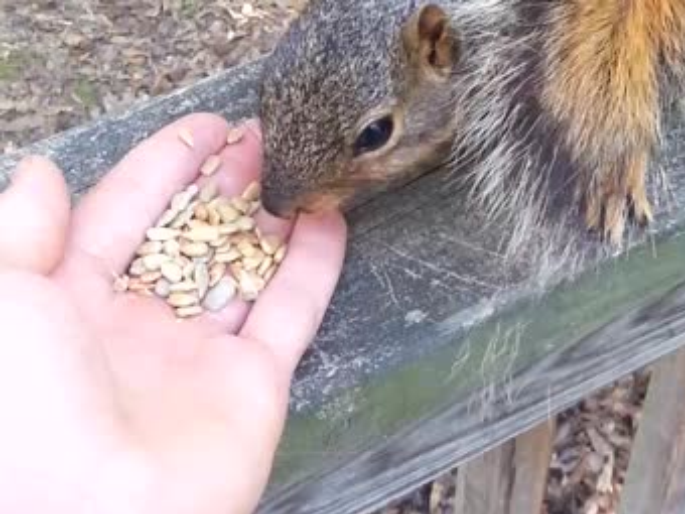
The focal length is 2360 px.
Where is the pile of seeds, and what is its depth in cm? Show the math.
Location: (204, 250)
Edges: (117, 291), (258, 208)
Span in the image = √((258 - 117)² + (291 - 208)²) = 164 px
Physical span ≈ 6.0 cm
Depth = focal length × physical span / span in the image = 2360 × 6.0 / 164 = 86.3 cm
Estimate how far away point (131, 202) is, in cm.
86.4
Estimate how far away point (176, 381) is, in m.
0.83
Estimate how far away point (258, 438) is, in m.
0.80
